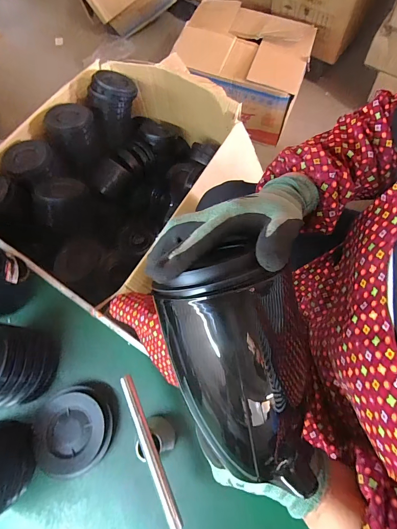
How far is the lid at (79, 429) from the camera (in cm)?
46.4
